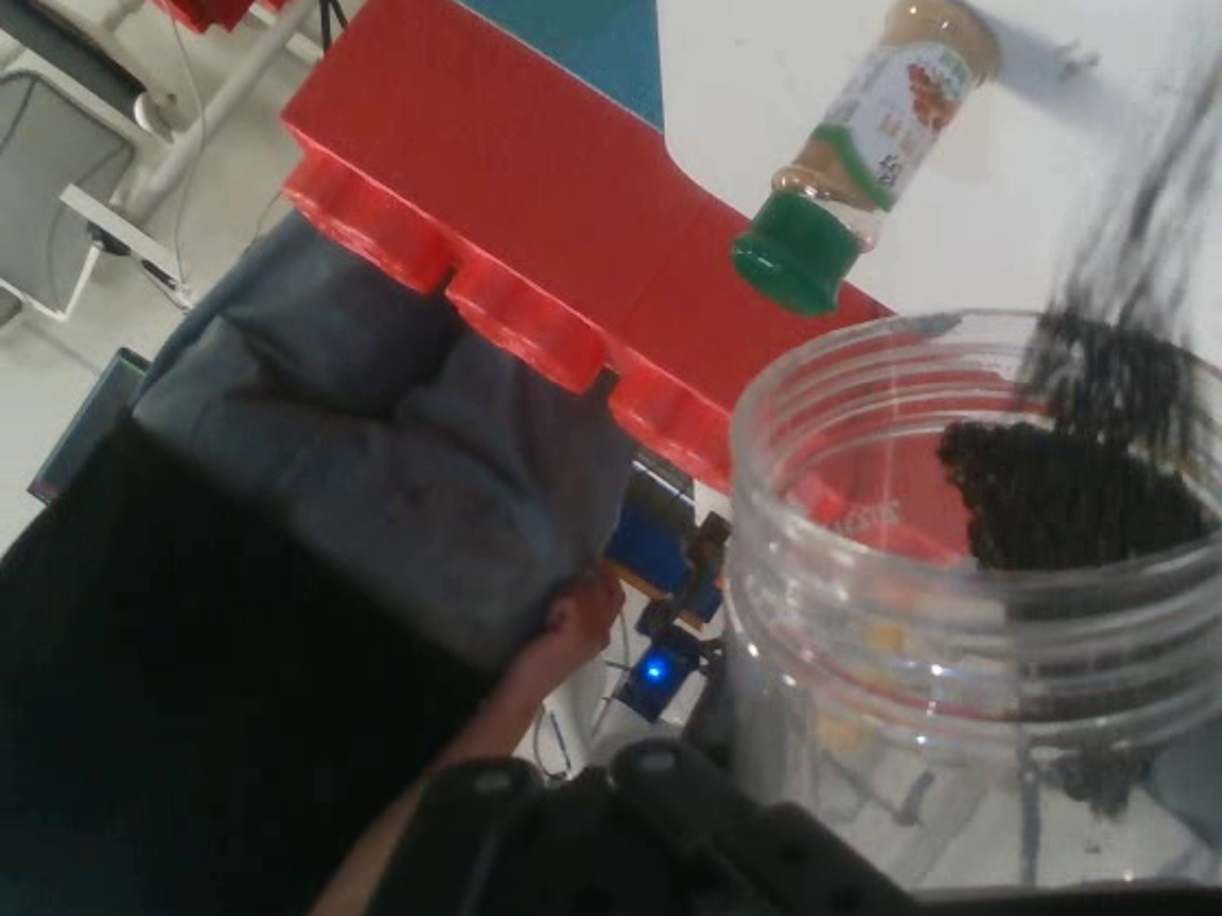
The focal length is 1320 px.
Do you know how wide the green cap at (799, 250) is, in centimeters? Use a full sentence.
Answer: The green cap at (799, 250) has a width of 3.1 centimeters.
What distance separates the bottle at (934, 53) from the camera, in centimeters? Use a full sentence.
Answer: The depth of the bottle at (934, 53) is 39.5 centimeters.
